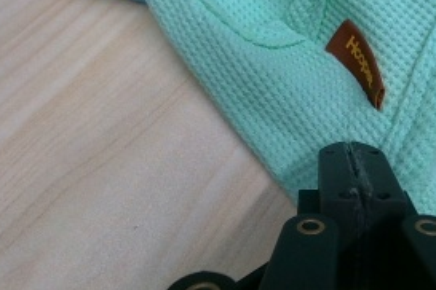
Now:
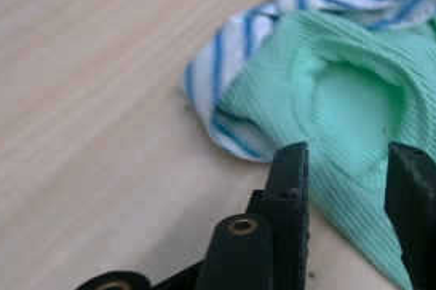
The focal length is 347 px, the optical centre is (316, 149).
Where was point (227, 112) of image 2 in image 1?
moved
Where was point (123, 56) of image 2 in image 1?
[57, 20]
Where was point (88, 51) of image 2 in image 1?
[10, 15]
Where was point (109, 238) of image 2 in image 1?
[36, 267]
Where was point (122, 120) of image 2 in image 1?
[55, 105]
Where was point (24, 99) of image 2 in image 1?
out of view
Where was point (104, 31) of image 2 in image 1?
out of view
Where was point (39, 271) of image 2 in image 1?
out of view
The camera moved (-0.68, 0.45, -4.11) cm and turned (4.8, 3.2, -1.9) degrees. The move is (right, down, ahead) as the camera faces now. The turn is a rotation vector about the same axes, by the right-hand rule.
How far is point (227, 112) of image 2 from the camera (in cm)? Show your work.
Match in image 1: it moved, so can't triangulate
Depth ~ 14.3 cm
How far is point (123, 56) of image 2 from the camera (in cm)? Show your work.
Match in image 1: (57, 20)
Lens distortion: small
With the camera's turn undone = (57, 20) rotated by (-4.8, -3.2, 1.9) degrees = (38, 38)
Shift in x = 38 - 123 = -85 px
Pixels from centre = 38 - 316 = -278 px
Depth = (focal length * move right - pixels from centre * move ahead) / shift = (347 * (-0.68) - (-278) * (-4.11)) / (-85) = (-235.96 - 1142.58) / (-85) = -1378.54 / (-85) = 16.2 cm
